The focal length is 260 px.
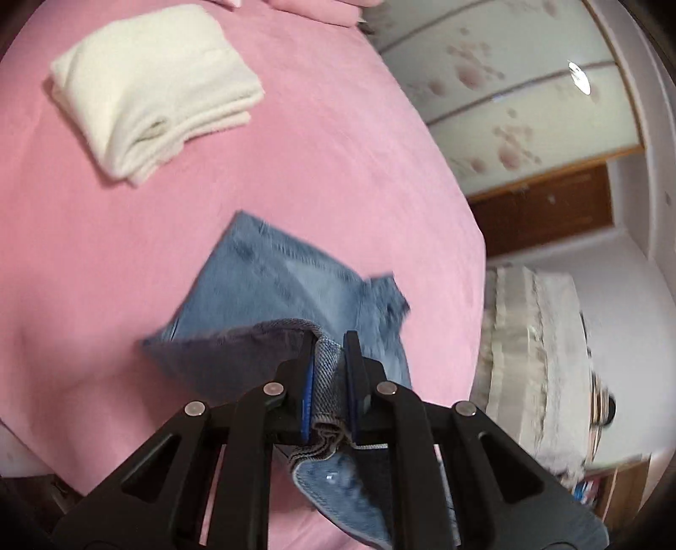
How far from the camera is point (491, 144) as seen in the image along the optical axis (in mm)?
1908

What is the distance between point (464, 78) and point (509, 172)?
102.2 centimetres

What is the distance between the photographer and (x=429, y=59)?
158.9cm

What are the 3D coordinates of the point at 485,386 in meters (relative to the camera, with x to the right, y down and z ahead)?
(1.058, 0.790, 1.467)

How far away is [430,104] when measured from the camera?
6.249ft

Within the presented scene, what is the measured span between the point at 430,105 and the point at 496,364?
2285mm

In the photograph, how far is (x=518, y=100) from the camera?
57.56 inches

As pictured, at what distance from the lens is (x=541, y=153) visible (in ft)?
5.506

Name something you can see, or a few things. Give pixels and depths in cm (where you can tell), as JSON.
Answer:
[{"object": "frosted floral-print sliding wardrobe doors", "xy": [499, 97], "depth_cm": 154.8}, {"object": "pink plush bed cover", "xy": [338, 140]}, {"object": "folded cream-white towel", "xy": [156, 89]}, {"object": "faded blue denim jeans", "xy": [287, 275]}]

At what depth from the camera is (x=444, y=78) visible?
1.668 meters

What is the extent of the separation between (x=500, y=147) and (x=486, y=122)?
28.4cm

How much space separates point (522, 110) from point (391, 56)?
129.3 centimetres

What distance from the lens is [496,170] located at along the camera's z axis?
205.5 cm

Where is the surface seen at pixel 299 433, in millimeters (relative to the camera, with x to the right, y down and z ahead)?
(-12, 56, 78)

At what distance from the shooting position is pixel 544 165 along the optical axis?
1739 millimetres
